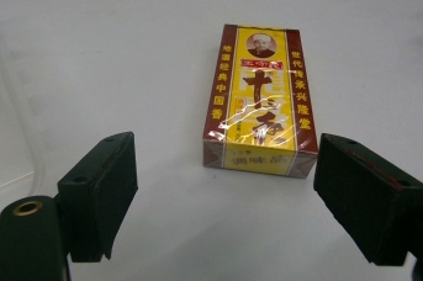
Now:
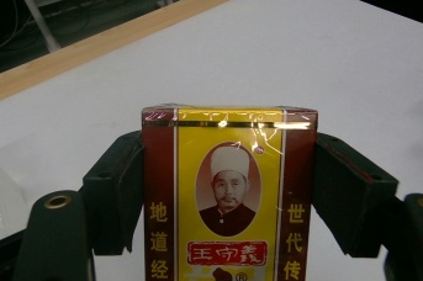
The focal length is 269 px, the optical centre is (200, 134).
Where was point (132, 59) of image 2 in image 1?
out of view
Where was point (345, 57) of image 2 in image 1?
out of view
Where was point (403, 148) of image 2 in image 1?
[406, 40]
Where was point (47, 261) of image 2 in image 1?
on the gripper
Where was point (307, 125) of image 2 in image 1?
moved
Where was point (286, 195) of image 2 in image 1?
moved
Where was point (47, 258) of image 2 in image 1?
on the gripper
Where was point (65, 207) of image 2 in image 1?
on the gripper
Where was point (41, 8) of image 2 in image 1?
out of view
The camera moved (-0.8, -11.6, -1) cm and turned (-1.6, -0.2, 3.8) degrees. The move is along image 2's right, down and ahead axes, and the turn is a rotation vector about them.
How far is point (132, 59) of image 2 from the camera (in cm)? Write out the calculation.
Same point in image 1: out of view, so can't triangulate
Estimated depth ≈ 34.5 cm
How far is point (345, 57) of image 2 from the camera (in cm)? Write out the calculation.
Same point in image 1: out of view, so can't triangulate
Estimated depth ≈ 32.8 cm
